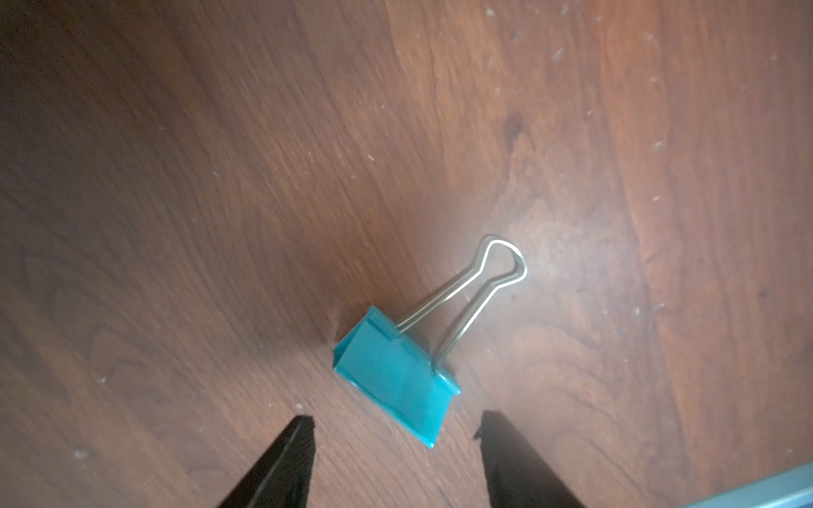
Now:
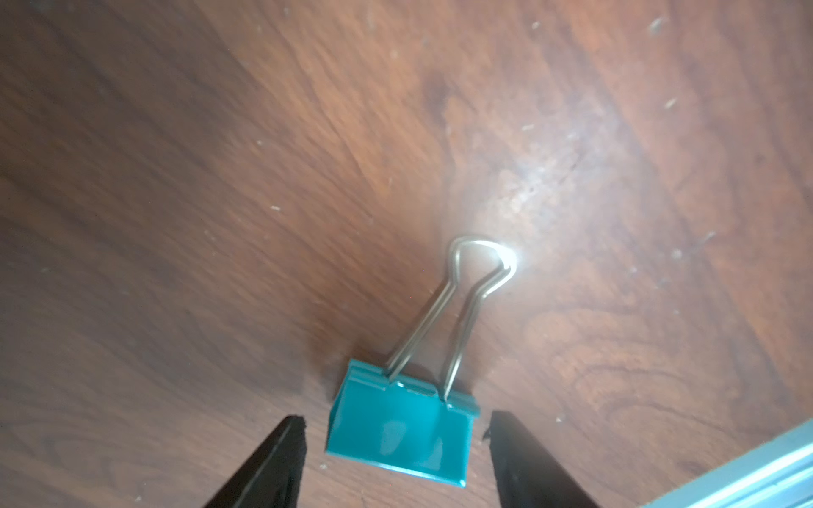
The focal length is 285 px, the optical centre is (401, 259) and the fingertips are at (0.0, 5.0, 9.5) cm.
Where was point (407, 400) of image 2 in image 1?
[406, 357]
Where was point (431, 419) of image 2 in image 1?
[420, 381]
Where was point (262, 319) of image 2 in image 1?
[316, 242]
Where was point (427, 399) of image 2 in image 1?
[422, 363]
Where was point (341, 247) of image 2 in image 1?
[405, 208]
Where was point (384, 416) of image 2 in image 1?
[384, 361]
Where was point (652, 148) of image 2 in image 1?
[638, 224]
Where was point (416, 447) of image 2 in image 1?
[403, 399]
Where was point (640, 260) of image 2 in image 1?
[611, 307]
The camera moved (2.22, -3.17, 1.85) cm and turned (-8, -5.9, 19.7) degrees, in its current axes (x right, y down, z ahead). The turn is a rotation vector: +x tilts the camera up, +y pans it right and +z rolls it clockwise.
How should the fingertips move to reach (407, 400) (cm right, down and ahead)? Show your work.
Same point in image 1: (406, 357)
Lens distortion: small
Corrected for the turn = (406, 357) rotated by (8, 5.9, -19.7) degrees = (460, 304)
Disparity in y = 304 - 400 = -96 px
Pixels from centre = 304 - 259 = 45 px
Depth = (focal length × move down - pixels from centre × move ahead) / disparity = (285 × (-3.17) - 45 × 1.85) / (-96) = (-903.45 - 83.25) / (-96) = -986.7 / (-96) = 10.3 cm
Right of the camera ≈ 0.2 cm
Down from the camera ≈ 4.8 cm
From the fingertips = (right, down, depth) - fingertips = (0.2, 4.8, 10.3) - (0.0, 5.0, 9.5) = (0.2, -0.2, 0.8) cm
Between the fingers? maybe
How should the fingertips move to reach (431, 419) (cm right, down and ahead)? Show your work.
Same point in image 1: (420, 381)
Lens distortion: small
Corrected for the turn = (420, 381) rotated by (8, 5.9, -19.7) degrees = (480, 321)
Disparity in y = 321 - 419 = -98 px
Pixels from centre = 321 - 259 = 62 px
Depth = (focal length × move down - pixels from centre × move ahead) / disparity = (285 × (-3.17) - 62 × 1.85) / (-98) = (-903.45 - 114.7) / (-98) = -1018.15 / (-98) = 10.4 cm
Right of the camera ≈ 1.1 cm
Down from the camera ≈ 5.5 cm
From the fingertips = (right, down, depth) - fingertips = (1.1, 5.5, 10.4) - (0.0, 5.0, 9.5) = (1.1, 0.5, 0.9) cm
Between the fingers? maybe
